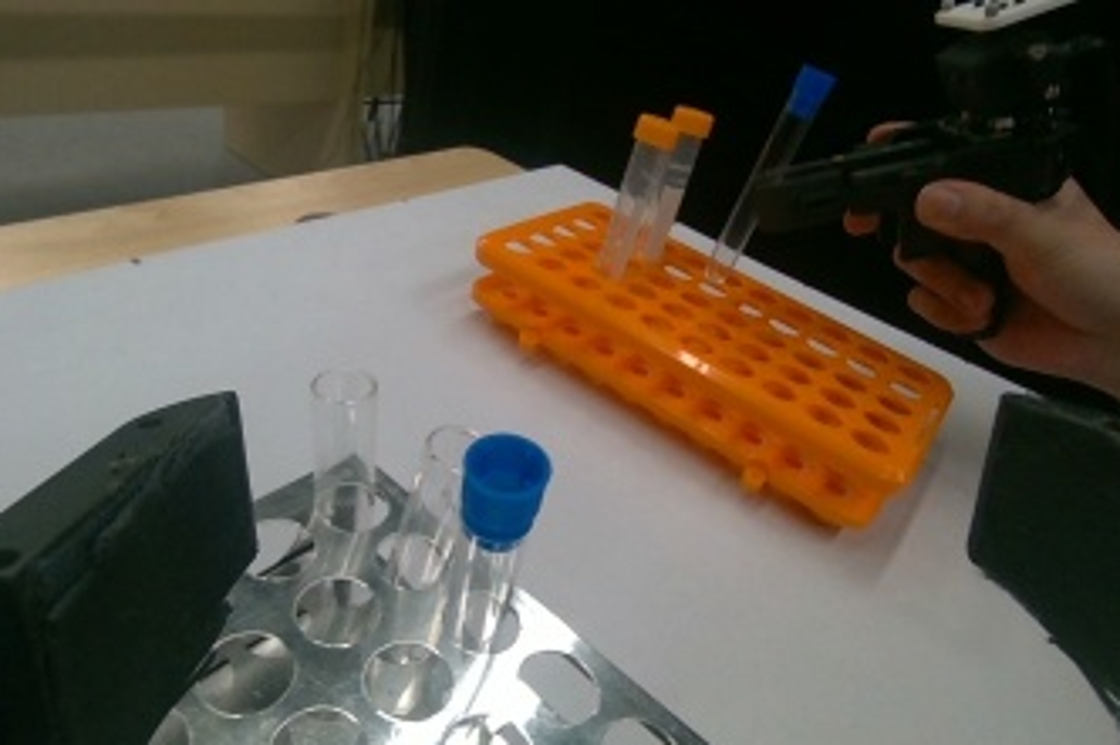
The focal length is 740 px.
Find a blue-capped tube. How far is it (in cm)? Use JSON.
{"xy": [814, 85], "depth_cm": 33.5}
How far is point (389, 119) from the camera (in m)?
1.77
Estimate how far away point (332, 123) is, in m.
1.78
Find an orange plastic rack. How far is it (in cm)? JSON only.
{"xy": [818, 409], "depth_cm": 33.6}
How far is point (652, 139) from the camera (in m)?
0.36
